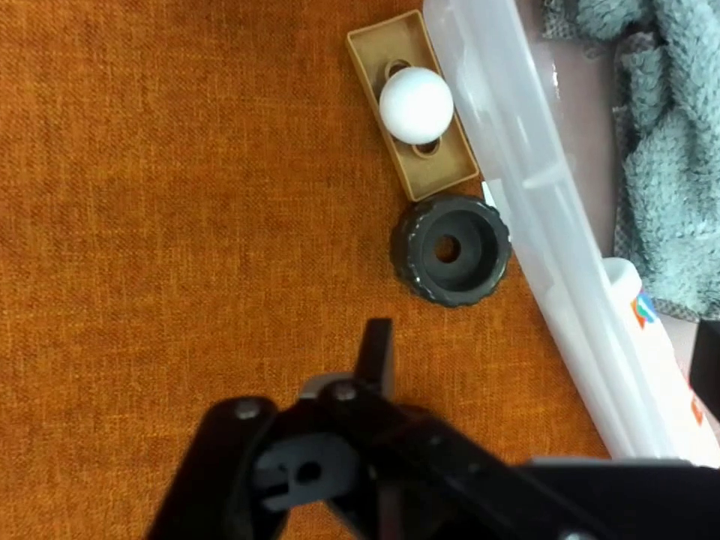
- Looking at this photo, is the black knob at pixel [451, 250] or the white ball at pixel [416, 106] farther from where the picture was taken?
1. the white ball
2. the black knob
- 2
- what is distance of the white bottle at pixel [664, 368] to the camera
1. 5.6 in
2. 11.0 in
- 2
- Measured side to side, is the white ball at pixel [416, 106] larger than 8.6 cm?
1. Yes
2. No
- 2
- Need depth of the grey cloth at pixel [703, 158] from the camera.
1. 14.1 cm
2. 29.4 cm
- 2
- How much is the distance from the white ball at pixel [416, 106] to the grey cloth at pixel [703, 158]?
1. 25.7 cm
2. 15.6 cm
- 2
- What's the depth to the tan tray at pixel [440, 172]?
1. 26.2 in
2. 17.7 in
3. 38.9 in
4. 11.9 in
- 4
